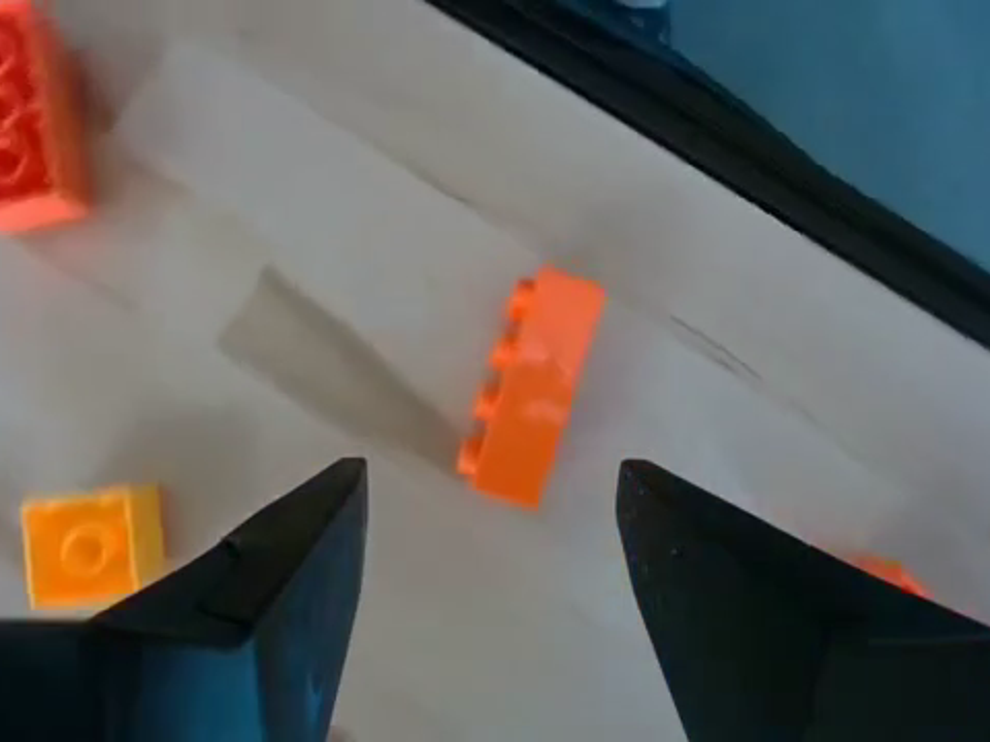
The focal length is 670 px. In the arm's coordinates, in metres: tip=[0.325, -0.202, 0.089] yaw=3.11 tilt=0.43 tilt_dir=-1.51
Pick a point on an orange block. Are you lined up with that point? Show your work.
Orange block: pixel (531, 386)
Going straight down, the gripper lands at: (494, 467)
Offset right in the image ~ 0.010 m
Offset up in the image ~ 0.022 m
Image right, in the arm's axes = (cos(yaw), sin(yaw)) = (cos(3.11), sin(3.11)) = (-1.000, 0.032)
Image up, in the arm's axes = (-sin(yaw), cos(yaw)) = (-0.032, -1.000)
Move = offset right * image right + offset up * image up = 0.010 * (-1.000, 0.032) + 0.022 * (-0.032, -1.000) = (-0.011, -0.022) m
Goal = tip + move = (0.325, -0.202) + (-0.011, -0.022) = (0.314, -0.224) m
Length of the move = sqrt((-0.011)**2 + (-0.022)**2) = 0.025 m
Lined up (within 0.02 m)? 0.025 >= 0.02, so no
